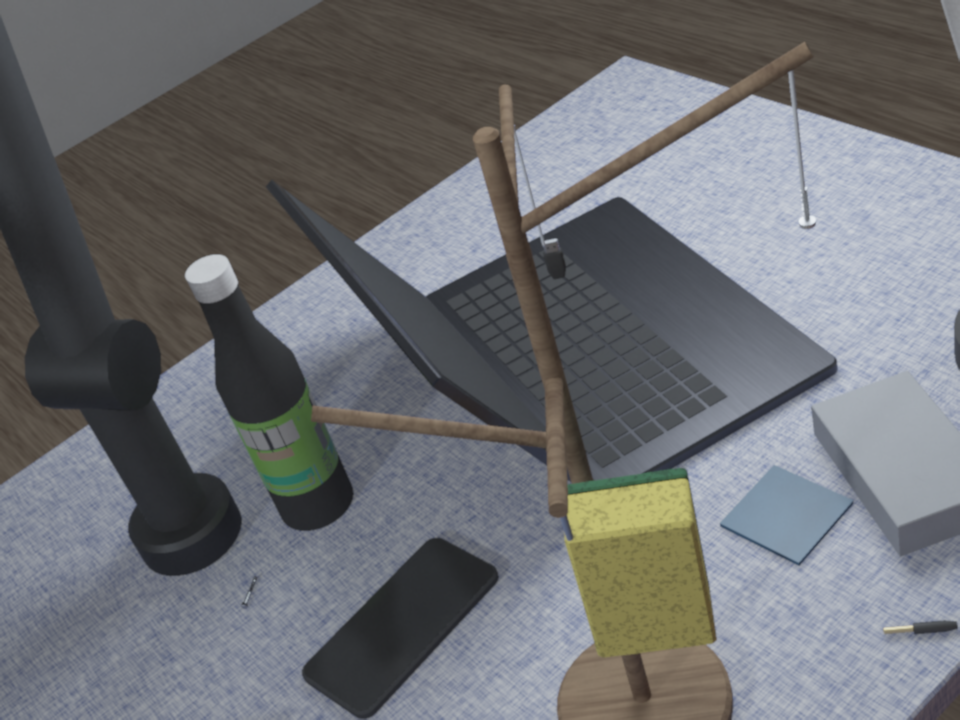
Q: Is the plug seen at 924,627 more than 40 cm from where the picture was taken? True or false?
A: true
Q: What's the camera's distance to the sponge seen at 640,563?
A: 59.4 cm
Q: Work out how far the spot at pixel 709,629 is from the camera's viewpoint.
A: 62.4 cm
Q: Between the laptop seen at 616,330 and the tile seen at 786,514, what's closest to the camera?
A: the tile
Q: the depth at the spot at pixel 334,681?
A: 88.2 cm
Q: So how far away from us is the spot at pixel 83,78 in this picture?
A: 334.3 cm
